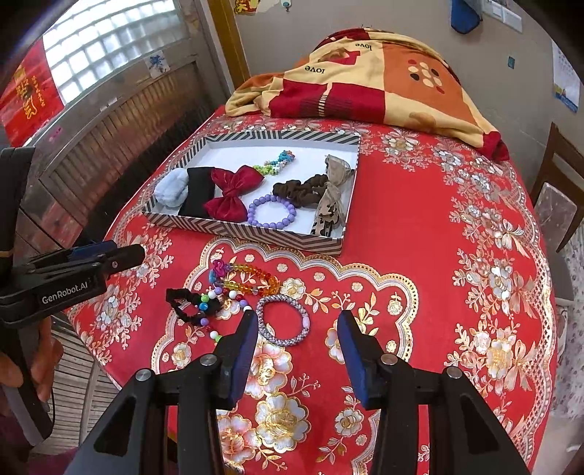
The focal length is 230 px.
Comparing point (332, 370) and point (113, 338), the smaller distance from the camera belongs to point (332, 370).
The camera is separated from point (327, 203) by 27 cm.
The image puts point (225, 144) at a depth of 43 cm.
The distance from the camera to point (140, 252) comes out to 16 cm.
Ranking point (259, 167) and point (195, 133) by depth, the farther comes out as point (195, 133).
